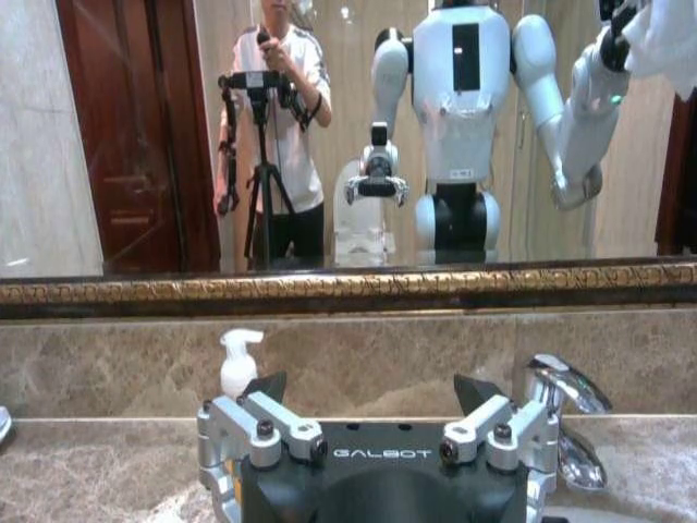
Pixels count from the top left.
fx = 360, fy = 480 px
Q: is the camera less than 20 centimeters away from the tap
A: No.
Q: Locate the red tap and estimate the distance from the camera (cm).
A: I don't see a red tap.
